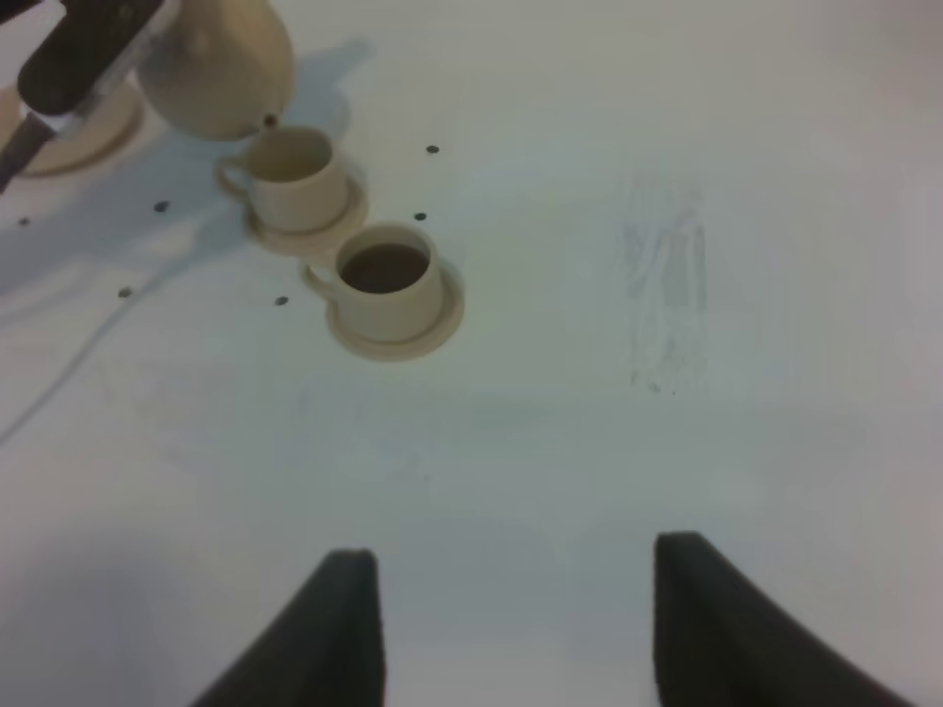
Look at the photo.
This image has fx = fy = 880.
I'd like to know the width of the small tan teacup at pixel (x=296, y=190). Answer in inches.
2.5 in
